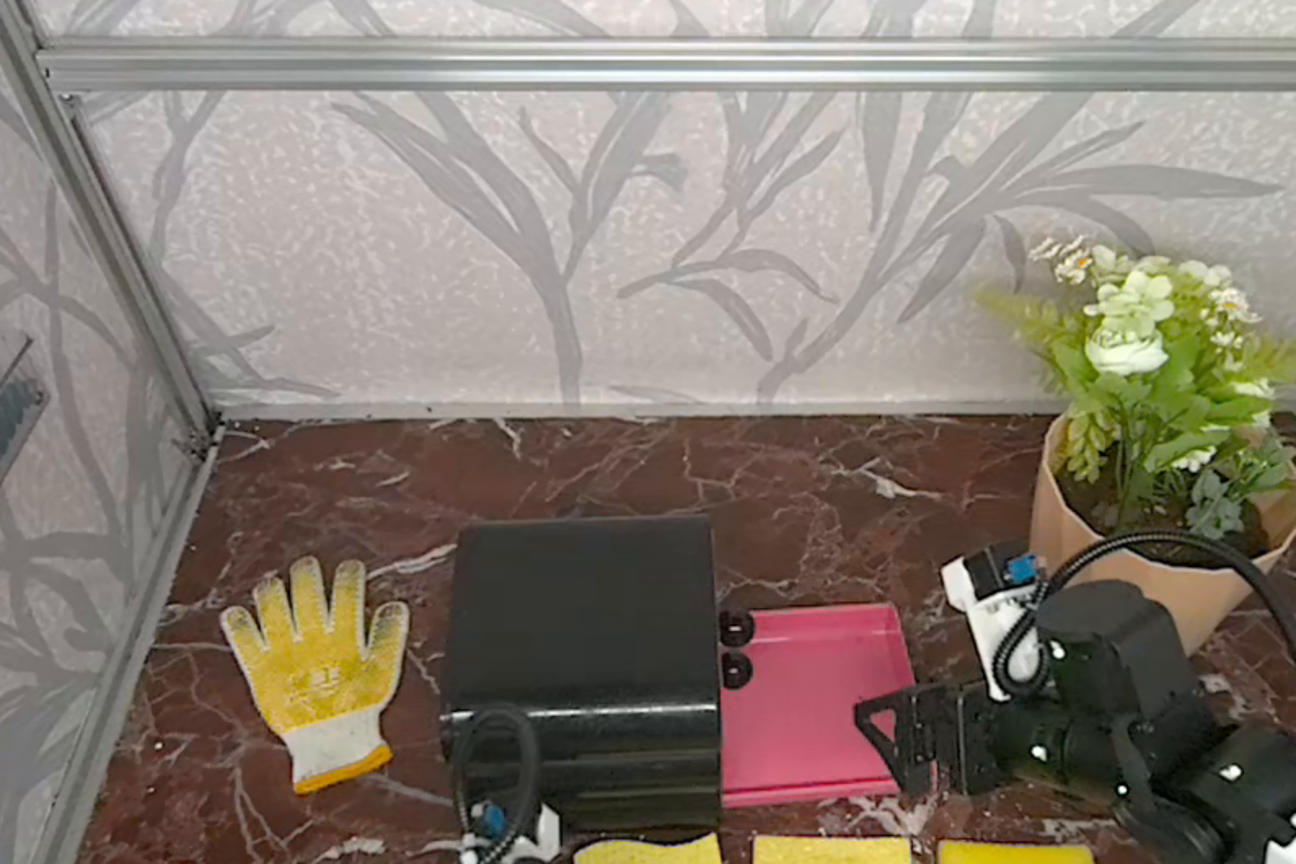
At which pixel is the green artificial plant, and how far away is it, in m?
(1141, 357), 0.852 m
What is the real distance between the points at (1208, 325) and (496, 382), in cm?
69.9
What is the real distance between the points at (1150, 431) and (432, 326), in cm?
68.4
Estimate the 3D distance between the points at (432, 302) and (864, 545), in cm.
48.1
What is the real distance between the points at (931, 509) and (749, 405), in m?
0.234
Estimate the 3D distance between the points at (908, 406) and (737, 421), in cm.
18.1
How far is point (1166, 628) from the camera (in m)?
0.608
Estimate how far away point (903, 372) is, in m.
1.247
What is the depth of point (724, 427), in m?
1.226
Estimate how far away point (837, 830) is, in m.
0.943
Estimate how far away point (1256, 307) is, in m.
1.183
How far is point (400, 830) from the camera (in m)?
0.946
